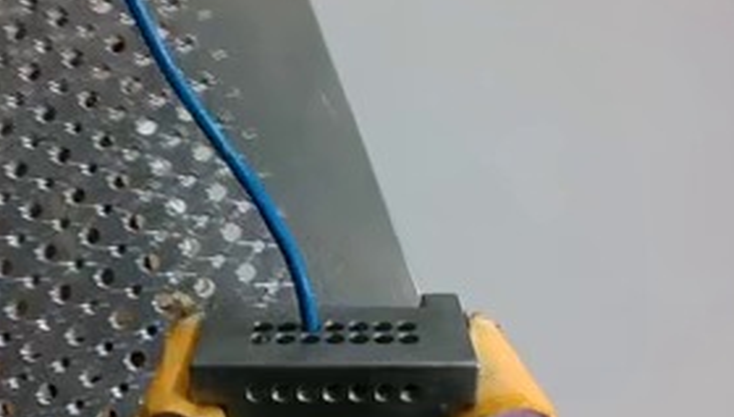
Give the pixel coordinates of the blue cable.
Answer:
[195, 108]

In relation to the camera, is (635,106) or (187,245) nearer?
(187,245)

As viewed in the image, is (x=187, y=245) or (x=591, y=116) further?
(x=591, y=116)

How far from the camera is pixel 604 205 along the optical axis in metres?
0.39

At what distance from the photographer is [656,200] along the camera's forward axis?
398 millimetres

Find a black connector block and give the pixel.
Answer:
[334, 347]

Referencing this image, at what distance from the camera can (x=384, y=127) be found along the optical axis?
14.89 inches

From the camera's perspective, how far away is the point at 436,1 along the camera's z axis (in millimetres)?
389

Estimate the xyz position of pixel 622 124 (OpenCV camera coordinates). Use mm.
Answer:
(125, -41, 398)

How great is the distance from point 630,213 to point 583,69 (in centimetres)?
7.4

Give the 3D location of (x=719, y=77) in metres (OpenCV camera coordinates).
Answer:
(0.175, -0.065, 0.409)

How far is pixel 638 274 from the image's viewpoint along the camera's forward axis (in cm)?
39.3

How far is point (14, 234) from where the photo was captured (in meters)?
0.35

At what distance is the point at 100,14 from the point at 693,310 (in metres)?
0.32

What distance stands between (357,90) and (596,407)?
7.52 inches

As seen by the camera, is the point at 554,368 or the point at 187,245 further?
the point at 554,368

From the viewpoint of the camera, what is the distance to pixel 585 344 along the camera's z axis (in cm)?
38.7

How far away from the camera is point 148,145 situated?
1.174 ft
